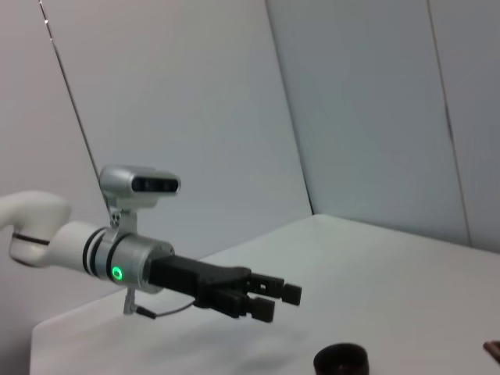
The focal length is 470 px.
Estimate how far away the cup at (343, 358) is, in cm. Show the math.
Physical size: about 5.0 cm
Edge pixels: (314, 358), (367, 358)
Size in pixels = 367 - 314 = 53 px
Distance from the camera = focal length * physical size / size in pixels = 470 * 5.0 / 53 = 44.3 cm
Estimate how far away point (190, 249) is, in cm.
92.4
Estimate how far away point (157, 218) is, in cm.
89.2
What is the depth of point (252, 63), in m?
0.94
